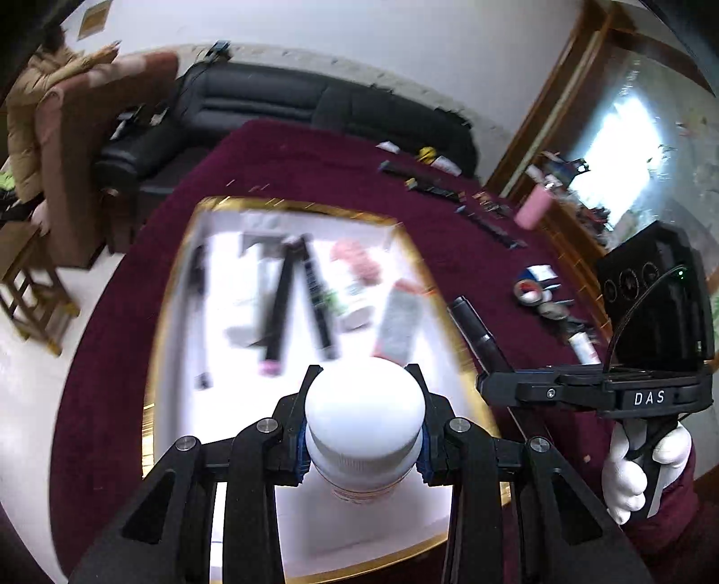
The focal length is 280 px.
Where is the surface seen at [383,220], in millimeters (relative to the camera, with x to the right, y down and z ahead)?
(27, -100, 317)

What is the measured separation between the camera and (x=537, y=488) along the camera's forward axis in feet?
0.15

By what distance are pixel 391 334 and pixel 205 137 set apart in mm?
1432

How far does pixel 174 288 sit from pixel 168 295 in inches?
0.41

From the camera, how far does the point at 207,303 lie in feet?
0.68

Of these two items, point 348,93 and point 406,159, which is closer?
point 406,159

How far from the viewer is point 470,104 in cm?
137.6

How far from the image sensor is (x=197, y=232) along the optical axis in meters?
0.23

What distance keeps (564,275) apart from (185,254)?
2.625ft

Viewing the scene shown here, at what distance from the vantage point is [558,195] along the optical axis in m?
1.12

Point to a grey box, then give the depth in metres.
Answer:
[398, 324], 0.234 metres

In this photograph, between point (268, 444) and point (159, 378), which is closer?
point (268, 444)

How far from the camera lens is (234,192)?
320mm

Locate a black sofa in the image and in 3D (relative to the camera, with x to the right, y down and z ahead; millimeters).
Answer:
(315,103), at (-233, -1029, 1130)

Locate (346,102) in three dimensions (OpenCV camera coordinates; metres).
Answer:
(-0.073, -1.055, 1.161)

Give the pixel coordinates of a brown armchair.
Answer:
(90, 157)

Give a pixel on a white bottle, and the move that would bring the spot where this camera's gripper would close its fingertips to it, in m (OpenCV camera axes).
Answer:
(365, 431), offset (0.002, -0.001, -0.062)

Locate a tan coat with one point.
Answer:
(27, 103)

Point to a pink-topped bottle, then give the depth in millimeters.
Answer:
(355, 265), 266 millimeters

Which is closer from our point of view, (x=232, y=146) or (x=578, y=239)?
(x=232, y=146)

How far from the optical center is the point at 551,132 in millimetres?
1078

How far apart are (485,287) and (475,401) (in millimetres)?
238

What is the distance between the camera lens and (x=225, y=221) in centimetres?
25.2
